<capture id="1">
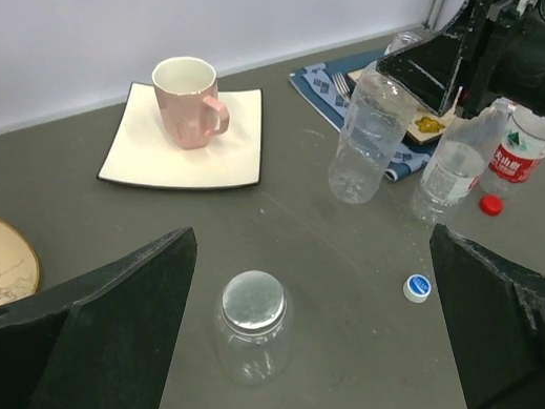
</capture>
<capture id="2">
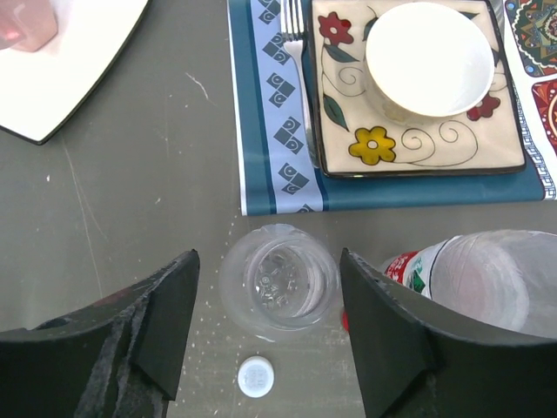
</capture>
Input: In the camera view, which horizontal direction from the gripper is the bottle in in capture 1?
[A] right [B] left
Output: [A] right
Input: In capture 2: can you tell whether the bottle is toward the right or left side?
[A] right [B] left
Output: [A] right
